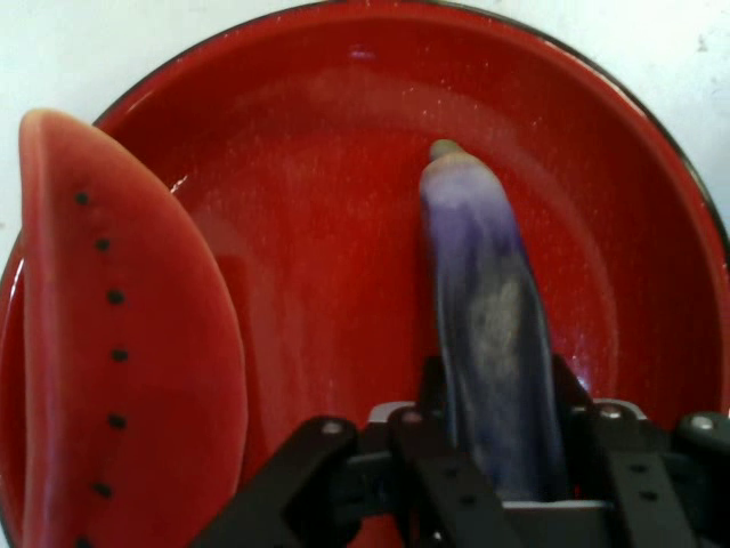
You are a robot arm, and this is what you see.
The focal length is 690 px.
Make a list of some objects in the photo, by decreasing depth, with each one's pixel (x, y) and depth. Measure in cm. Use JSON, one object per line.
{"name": "red plate", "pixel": [297, 142], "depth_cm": 27.4}
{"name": "watermelon slice", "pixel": [137, 419], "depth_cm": 19.9}

